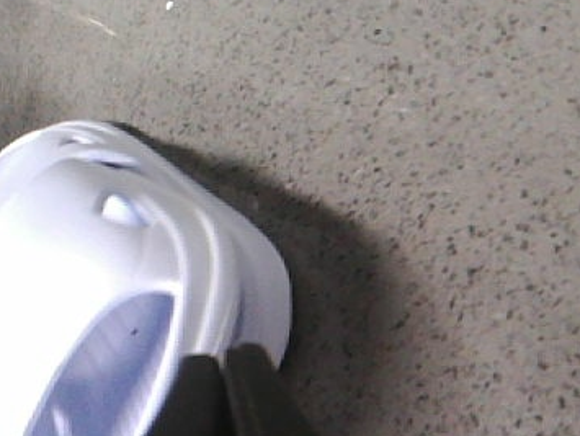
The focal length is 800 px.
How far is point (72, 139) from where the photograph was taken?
0.343 meters

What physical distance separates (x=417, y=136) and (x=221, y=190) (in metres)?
0.100

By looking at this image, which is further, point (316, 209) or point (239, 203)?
point (239, 203)

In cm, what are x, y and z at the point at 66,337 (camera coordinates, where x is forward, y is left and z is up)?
(21.7, 6.2, -3.3)

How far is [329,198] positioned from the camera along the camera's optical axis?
28.1cm

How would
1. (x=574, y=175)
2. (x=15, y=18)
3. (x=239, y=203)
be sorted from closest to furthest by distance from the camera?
(x=574, y=175)
(x=239, y=203)
(x=15, y=18)

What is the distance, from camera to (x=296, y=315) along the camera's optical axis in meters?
0.279

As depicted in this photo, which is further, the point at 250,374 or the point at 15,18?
the point at 15,18

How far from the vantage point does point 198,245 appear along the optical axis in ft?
0.745

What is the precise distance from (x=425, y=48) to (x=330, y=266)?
79 mm

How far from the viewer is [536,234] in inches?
8.67

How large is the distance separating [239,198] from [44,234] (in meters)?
0.093

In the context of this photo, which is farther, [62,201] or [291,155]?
[291,155]

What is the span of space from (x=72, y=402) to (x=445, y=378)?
0.346ft

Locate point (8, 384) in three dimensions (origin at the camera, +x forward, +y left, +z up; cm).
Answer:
(22.8, 8.1, -4.8)

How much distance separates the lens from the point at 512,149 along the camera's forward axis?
0.232 m

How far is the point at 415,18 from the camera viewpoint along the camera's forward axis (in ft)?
0.890

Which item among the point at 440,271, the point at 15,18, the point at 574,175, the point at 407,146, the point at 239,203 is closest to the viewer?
the point at 574,175

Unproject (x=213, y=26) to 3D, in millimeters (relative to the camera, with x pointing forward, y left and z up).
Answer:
(364, 35, 88)

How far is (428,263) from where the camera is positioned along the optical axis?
24.4cm

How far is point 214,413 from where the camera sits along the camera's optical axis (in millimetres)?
93

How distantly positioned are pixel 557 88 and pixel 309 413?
0.126 meters

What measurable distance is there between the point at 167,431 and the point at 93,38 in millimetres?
404
